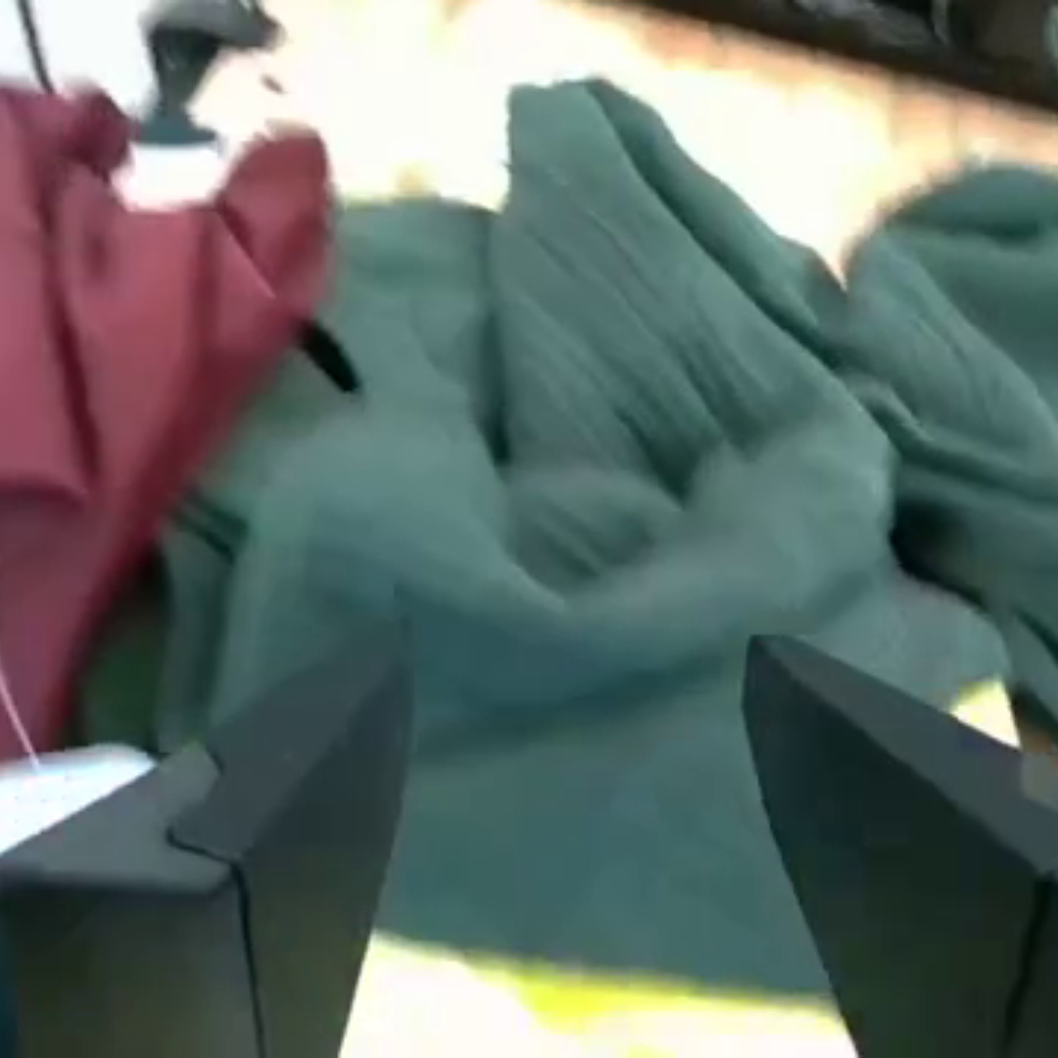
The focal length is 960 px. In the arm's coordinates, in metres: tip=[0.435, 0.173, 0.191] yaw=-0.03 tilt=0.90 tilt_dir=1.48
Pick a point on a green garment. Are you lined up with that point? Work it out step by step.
Green garment: at (653, 456)
Spot straight below the gripper: (473, 943)
Offset right in the image ≈ 0.030 m
Offset up in the image ≈ 0.080 m
Image right, in the arm's axes = (cos(yaw), sin(yaw)) = (cos(-0.03), sin(-0.03)) = (1.000, -0.030)
Image up, in the arm's axes = (-sin(yaw), cos(yaw)) = (0.030, 1.000)
Move = offset right · image right + offset up · image up = 0.030 · (1.000, -0.030) + 0.080 · (0.030, 1.000) = (0.032, 0.079) m
Target = tip + move = (0.435, 0.173) + (0.032, 0.079) = (0.467, 0.252) m
Length of the move = √(0.032² + 0.079²) = 0.085 m
Lined up (within 0.02 m)? 0.085 ≥ 0.02, so no
